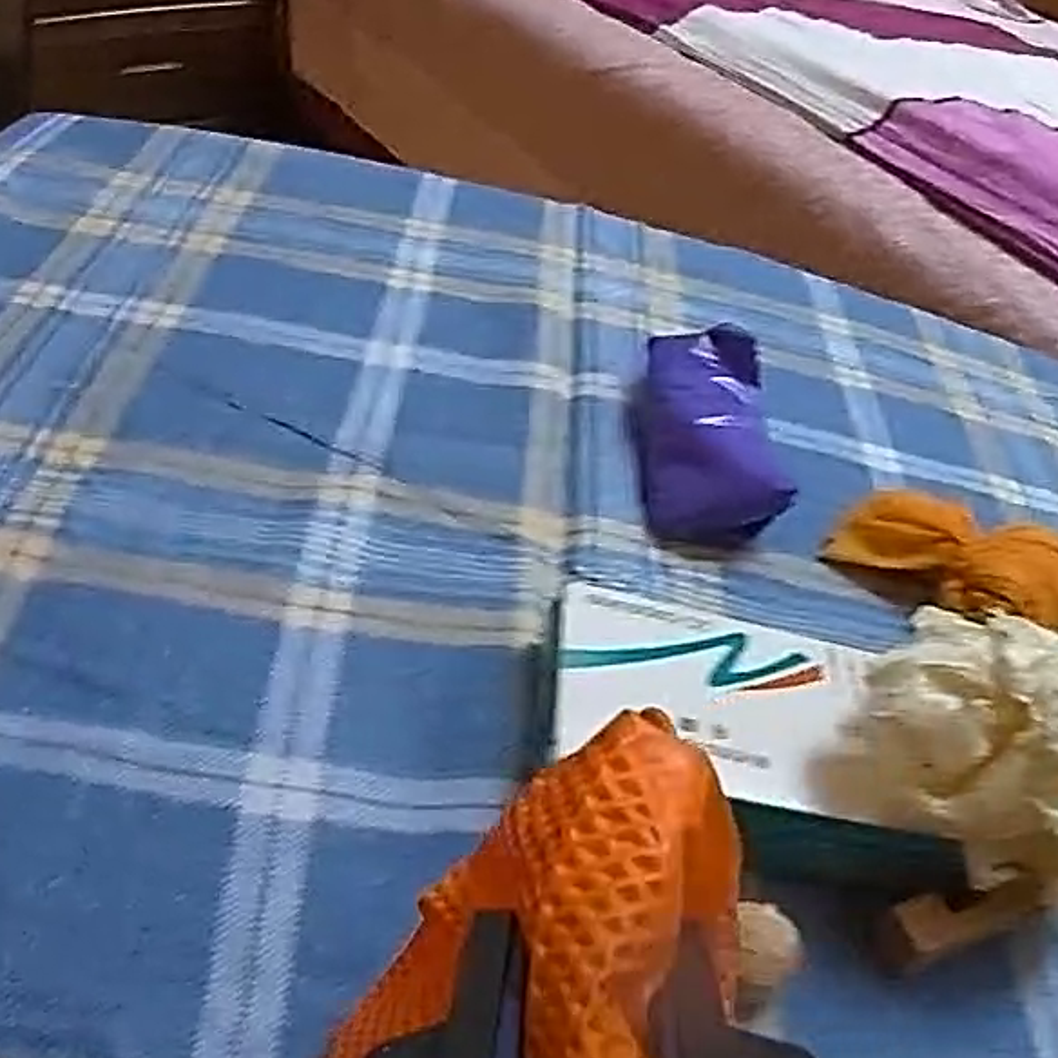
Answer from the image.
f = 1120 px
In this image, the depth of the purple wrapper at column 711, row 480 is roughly 27.1 cm.
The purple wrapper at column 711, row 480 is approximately 3.4 cm in width.
